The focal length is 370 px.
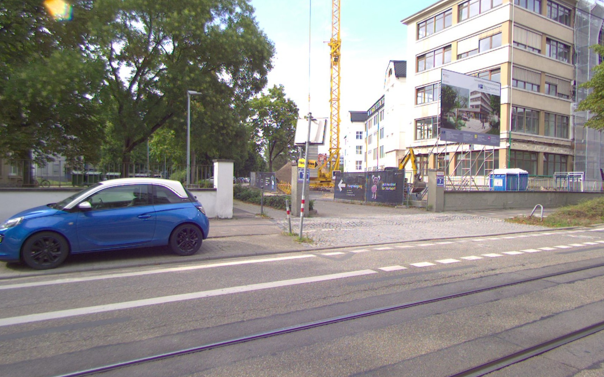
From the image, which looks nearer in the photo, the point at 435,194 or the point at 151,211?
the point at 151,211

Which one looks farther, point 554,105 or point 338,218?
point 554,105

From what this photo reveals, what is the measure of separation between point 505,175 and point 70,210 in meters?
23.1

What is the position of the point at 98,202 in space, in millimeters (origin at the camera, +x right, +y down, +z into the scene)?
(-3688, 249, 6685)

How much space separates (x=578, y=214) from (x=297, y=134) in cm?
1443

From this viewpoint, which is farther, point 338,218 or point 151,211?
point 338,218

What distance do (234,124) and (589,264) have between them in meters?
17.1

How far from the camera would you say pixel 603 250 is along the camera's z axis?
811 cm

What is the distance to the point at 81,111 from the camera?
54.7ft

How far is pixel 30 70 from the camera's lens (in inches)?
570

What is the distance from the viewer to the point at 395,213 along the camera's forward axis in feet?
50.0

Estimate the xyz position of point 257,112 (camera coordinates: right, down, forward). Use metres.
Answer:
(-4.96, -8.15, 40.70)

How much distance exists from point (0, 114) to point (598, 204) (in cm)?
2818

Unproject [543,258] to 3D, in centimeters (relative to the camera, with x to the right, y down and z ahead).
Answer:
(465, 131, 716)

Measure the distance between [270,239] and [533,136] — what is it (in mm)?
38630

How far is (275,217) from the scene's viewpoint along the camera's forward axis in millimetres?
12629

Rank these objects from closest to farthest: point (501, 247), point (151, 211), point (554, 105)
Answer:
point (151, 211) < point (501, 247) < point (554, 105)

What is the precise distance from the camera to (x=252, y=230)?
1000 centimetres

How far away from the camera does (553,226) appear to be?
1370 centimetres

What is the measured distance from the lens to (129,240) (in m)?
6.80

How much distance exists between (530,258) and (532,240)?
120 inches

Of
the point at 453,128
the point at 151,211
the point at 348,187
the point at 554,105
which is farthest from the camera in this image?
the point at 554,105

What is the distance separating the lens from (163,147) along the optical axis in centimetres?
3709
